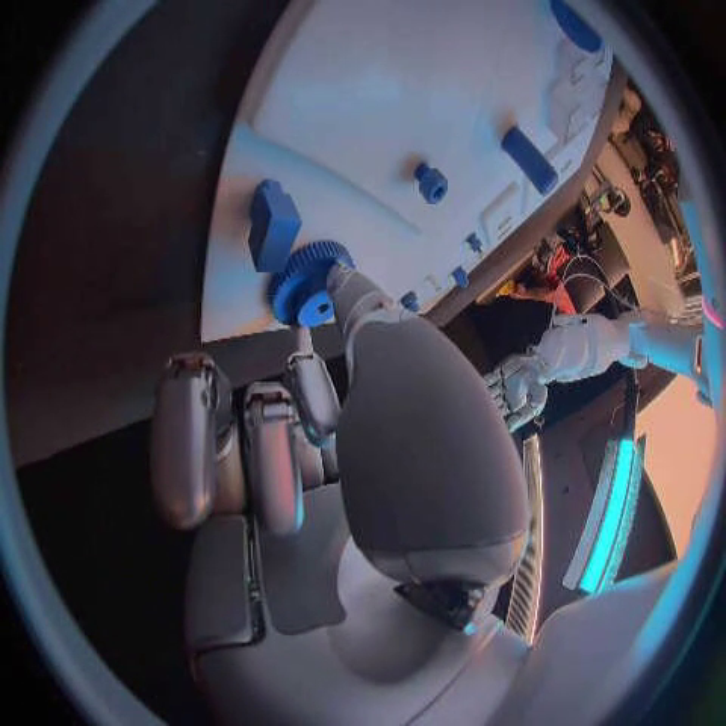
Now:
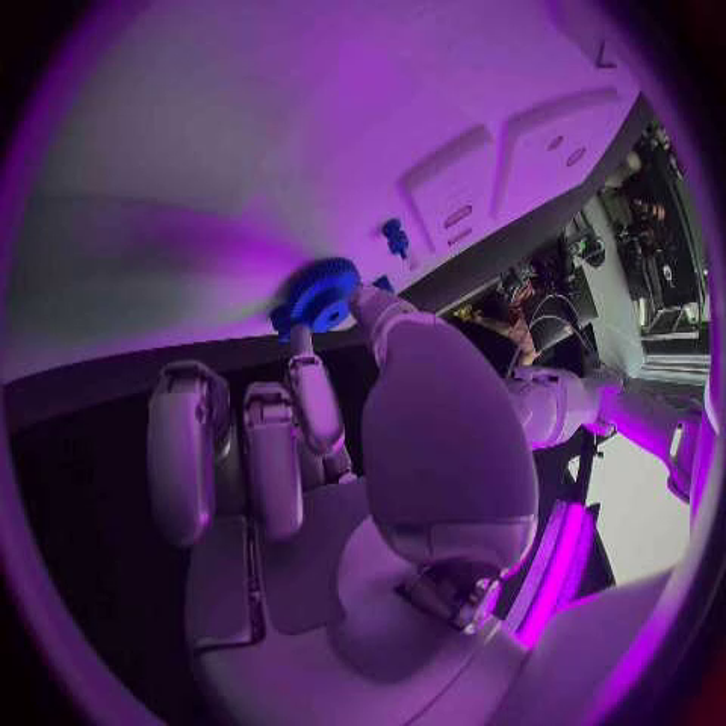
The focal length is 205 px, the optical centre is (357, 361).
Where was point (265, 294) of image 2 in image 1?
[408, 283]
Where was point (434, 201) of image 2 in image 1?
[494, 221]
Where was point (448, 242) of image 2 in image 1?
[498, 238]
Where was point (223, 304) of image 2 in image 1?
[388, 290]
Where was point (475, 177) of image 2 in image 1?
[512, 204]
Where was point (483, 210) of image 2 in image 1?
[516, 215]
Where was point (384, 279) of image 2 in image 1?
[461, 268]
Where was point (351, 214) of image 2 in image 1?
[458, 235]
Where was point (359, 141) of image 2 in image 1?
[471, 206]
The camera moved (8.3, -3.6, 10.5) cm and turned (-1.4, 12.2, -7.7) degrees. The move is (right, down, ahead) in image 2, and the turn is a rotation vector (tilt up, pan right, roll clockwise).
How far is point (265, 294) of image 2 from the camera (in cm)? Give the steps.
Match in image 1: (408, 283)
Lens distortion: too large to triangulate
Depth by eye ≈ 13.1 cm
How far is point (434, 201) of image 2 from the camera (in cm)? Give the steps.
Match in image 1: (494, 221)
Lens distortion: too large to triangulate
Depth by eye ≈ 10.3 cm
